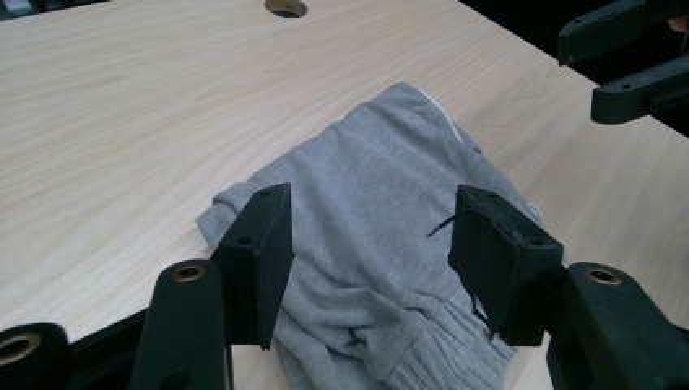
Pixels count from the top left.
Between pixel [400, 278] and pixel [272, 151], the object deeper in the scene is pixel [272, 151].
Looking through the camera, pixel [548, 259] is about 0.072 metres away.
In camera coordinates, pixel [644, 189] has a depth of 0.338 metres.
The distance of pixel [272, 151] from pixel [400, 278] is about 0.148 metres.
Between pixel [30, 138] and pixel [242, 231], the one more in the foreground is pixel [242, 231].
From the lens, pixel [83, 207] is about 0.222 metres away.
Pixel [83, 207] and pixel [644, 189] are 0.470 metres apart.
The Euclidean distance from pixel [30, 138] to pixel [548, 259] measures 0.316 metres.
